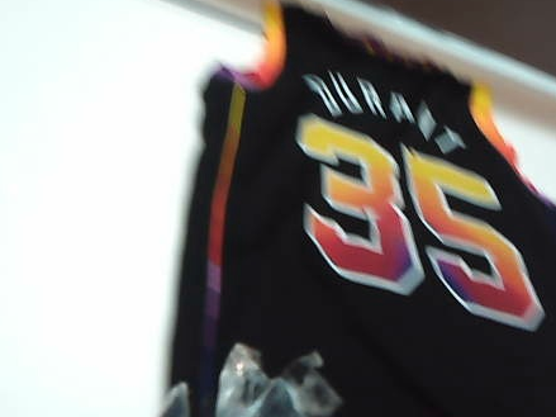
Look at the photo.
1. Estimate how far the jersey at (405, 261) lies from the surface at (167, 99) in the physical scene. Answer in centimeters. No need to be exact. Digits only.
22
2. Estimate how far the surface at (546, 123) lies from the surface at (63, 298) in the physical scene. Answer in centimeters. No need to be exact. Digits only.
68
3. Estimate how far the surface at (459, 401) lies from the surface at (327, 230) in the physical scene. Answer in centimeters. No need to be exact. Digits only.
14
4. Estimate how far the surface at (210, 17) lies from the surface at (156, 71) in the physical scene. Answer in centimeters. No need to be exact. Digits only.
13
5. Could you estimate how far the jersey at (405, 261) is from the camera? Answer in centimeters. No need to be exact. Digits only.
44
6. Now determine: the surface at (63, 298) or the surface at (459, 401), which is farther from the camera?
surface at (459, 401)
